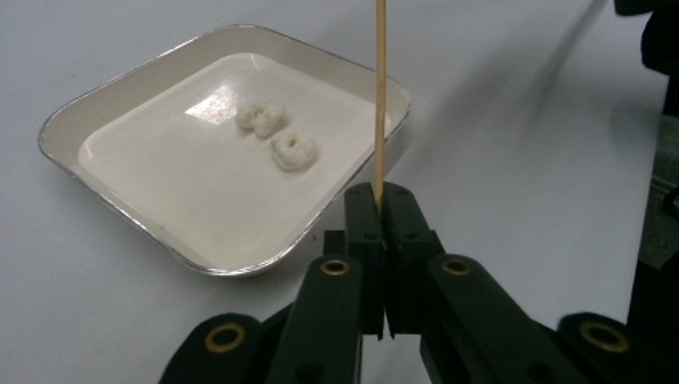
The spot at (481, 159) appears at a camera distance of 0.193 m.
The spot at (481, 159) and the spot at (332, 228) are 0.095 m apart.
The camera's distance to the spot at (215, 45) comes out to 0.236 m.
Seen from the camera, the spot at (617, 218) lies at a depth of 0.170 m.
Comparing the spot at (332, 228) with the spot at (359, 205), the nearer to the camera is the spot at (359, 205).
